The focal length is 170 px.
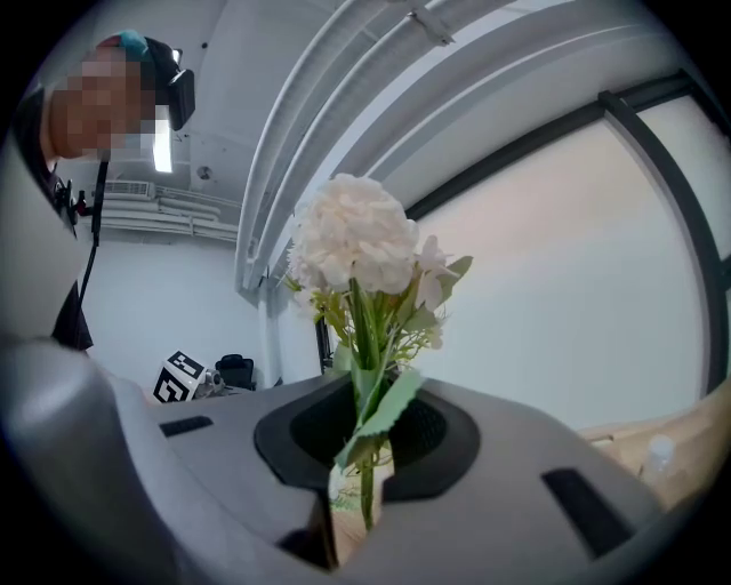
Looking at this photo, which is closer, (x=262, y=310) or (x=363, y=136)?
(x=363, y=136)

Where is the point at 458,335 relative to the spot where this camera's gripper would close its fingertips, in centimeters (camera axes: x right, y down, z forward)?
(45.5, 17.6, 68.5)

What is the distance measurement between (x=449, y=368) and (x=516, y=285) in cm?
52.5

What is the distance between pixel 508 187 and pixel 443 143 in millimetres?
366

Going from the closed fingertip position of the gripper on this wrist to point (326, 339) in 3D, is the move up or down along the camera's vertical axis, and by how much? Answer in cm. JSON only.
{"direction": "down", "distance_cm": 46.9}

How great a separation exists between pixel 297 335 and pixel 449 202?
172.9 centimetres

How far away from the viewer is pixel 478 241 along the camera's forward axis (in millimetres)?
730

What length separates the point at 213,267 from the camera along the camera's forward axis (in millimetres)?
2046

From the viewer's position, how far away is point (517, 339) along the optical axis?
581mm

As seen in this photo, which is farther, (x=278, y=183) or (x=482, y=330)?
(x=278, y=183)

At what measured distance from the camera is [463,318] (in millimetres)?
780

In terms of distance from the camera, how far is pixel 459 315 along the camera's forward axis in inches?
31.27

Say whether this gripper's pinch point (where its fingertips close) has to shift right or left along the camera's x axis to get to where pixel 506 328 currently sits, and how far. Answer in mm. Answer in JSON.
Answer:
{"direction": "right", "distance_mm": 603}

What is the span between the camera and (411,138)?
60.2 cm

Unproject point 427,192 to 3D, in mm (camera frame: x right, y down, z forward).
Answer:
(318, -525, 836)

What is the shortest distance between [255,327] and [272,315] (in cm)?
37.3

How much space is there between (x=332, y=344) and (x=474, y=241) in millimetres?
1525

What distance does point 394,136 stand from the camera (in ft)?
2.23

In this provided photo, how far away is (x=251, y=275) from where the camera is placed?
1.93 meters

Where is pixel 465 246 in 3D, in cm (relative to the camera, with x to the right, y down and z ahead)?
(47.8, -21.5, 77.8)

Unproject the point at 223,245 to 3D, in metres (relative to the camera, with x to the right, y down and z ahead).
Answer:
(-2.292, -0.701, 2.203)

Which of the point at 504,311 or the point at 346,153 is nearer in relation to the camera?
the point at 504,311

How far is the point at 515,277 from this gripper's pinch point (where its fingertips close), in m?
0.81

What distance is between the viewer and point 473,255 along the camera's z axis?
74.7cm

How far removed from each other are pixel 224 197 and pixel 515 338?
129.24 inches
